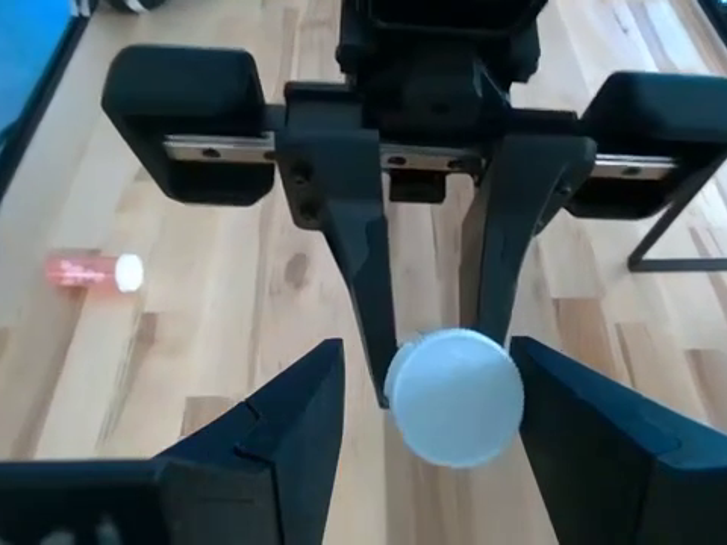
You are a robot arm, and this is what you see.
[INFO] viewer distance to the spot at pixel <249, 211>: 41.8cm.
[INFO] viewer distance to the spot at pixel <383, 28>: 13.3cm.
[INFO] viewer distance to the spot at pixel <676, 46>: 54.6cm.
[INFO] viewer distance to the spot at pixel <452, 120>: 14.5cm.
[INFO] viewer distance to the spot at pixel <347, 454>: 31.5cm.
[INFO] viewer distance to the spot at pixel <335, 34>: 54.7cm.
